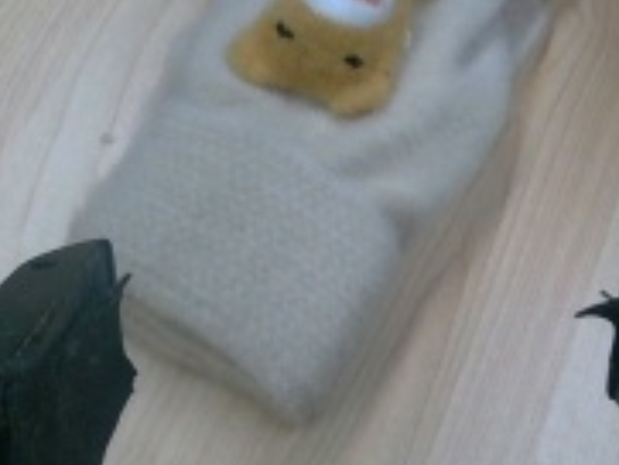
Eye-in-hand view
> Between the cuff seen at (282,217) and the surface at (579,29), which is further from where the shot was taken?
the surface at (579,29)
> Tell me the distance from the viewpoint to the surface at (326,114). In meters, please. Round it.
0.19 m
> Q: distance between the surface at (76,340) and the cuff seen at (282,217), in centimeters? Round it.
10 cm
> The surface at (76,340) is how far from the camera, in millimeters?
86 mm
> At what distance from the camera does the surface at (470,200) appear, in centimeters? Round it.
23 cm
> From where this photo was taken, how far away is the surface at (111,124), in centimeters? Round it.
23 cm
